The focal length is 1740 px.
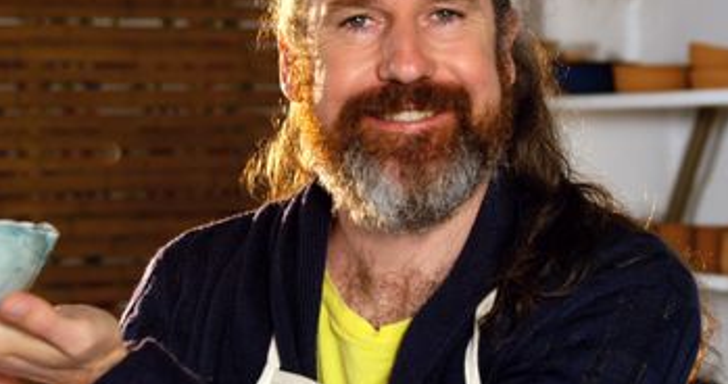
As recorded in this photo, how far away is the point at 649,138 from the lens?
5.03 metres

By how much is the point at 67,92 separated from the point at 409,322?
3499 millimetres

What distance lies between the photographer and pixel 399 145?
72.9 inches

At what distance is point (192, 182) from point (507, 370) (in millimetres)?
3754

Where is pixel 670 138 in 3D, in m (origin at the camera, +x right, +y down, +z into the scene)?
(0.88, -0.15, 5.01)

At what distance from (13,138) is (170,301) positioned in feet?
10.6

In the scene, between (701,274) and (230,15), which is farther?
(230,15)

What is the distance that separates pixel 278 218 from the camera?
2.11 m

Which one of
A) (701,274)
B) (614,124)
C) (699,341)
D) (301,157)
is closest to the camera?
(699,341)

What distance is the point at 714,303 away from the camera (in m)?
4.69

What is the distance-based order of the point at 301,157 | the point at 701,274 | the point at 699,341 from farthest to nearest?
1. the point at 701,274
2. the point at 301,157
3. the point at 699,341

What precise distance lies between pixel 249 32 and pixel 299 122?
3296mm

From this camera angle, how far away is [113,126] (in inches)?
208

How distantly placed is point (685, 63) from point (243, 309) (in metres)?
3.07

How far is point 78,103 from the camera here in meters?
5.24

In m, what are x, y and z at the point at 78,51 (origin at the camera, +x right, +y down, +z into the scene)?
(-0.85, -0.42, 5.22)

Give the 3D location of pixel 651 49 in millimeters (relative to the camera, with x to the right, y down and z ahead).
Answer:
(837, -416, 5058)

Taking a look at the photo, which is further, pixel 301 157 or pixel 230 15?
pixel 230 15

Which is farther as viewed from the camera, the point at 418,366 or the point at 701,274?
the point at 701,274

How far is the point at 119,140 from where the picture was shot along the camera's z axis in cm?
527

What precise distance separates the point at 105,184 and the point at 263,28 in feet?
8.85

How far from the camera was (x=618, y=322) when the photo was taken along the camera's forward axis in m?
1.63

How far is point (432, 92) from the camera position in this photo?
6.03 feet
